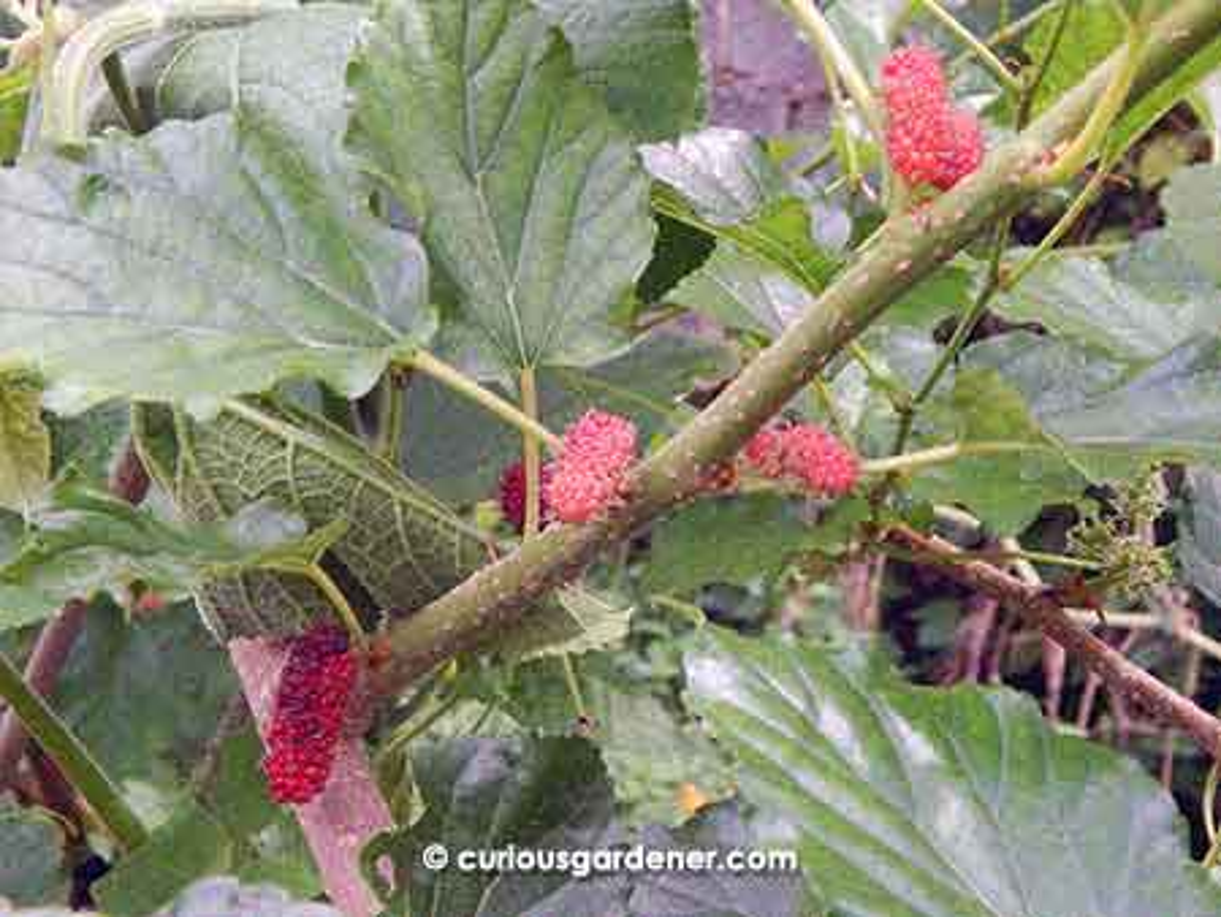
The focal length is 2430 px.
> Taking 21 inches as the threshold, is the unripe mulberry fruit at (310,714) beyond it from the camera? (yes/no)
no
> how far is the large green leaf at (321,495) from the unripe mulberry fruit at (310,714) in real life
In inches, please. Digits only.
1.3
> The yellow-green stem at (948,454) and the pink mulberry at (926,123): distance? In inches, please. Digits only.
2.2
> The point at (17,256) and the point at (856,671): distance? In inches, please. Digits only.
5.2
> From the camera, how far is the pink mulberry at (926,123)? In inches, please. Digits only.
12.7
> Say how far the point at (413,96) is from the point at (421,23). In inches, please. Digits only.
0.4
